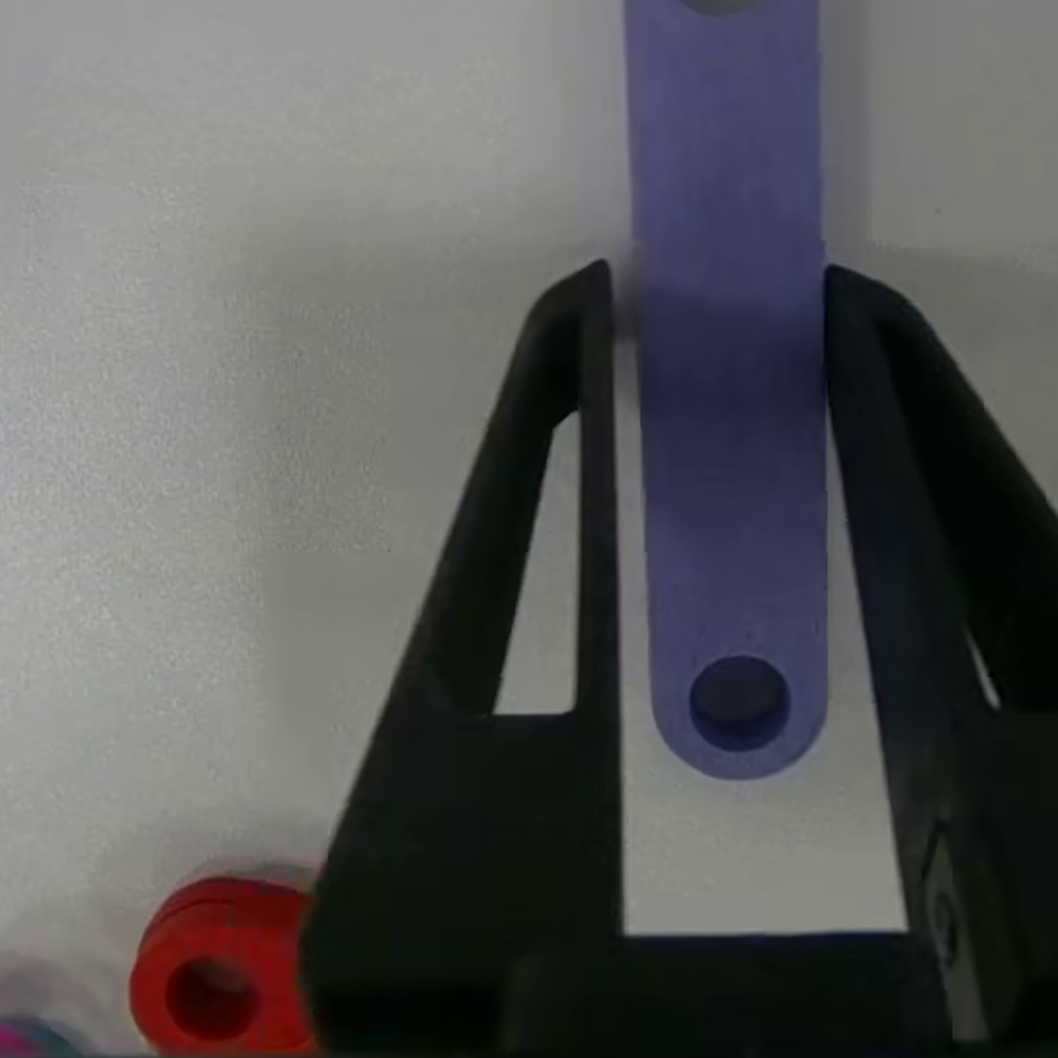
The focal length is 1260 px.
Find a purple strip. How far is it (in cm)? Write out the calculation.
Location: (723, 71)
Edges: (636, 324), (819, 319)
Span in pixels = sqrt((819 - 636)^2 + (324 - 319)^2) = 183 px
True span ≈ 1.7 cm
Depth = focal length * true span / span in pixels = 1260 * 1.7 / 183 = 11.7 cm
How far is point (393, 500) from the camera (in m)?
0.129
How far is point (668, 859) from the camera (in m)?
0.134
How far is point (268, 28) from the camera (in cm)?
12.3
